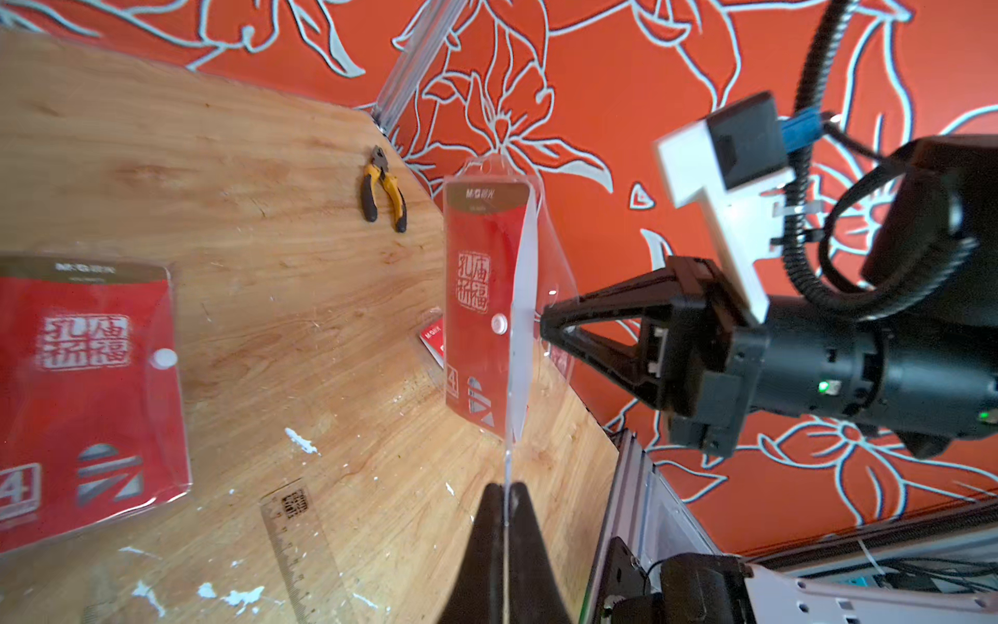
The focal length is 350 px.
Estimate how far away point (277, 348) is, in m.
0.30
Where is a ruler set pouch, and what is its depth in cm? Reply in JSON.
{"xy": [95, 462], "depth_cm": 19.0}
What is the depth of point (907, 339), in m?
0.17
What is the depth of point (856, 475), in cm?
50.4
